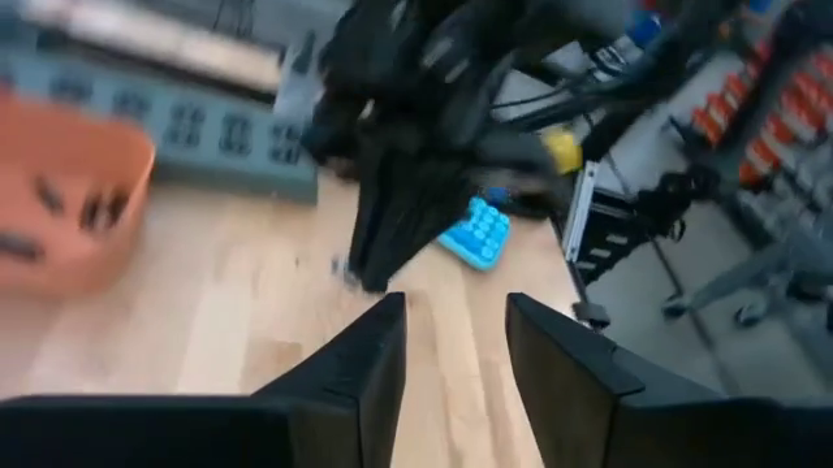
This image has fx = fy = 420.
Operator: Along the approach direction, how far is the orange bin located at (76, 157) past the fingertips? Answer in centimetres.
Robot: Around 27.9 cm
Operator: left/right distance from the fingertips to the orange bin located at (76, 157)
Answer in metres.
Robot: 0.320 m left
